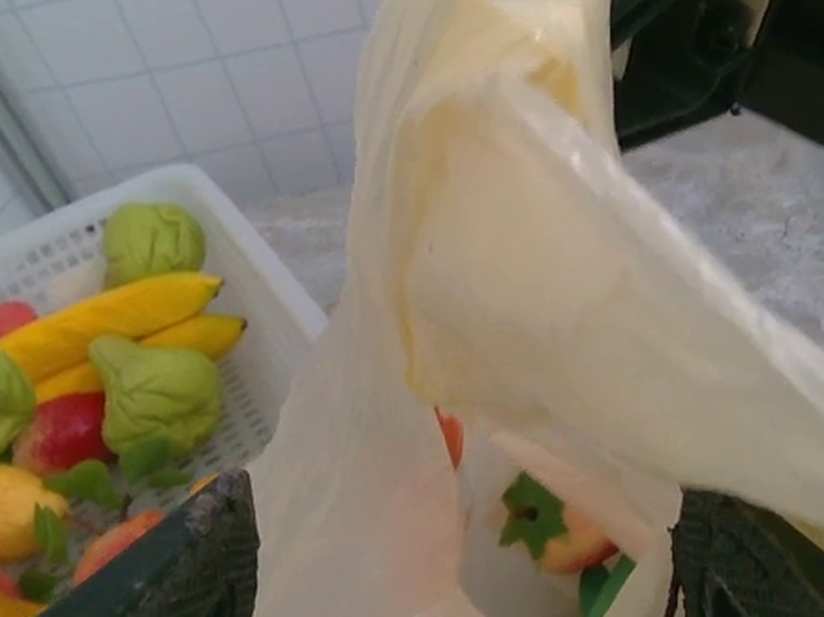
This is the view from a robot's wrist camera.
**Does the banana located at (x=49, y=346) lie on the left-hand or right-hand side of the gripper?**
Left

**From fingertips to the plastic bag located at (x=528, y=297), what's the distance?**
32 mm

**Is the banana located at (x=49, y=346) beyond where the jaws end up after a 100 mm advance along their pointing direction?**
Yes

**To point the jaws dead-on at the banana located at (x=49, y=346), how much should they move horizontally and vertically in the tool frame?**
259 mm to the left and 189 mm down

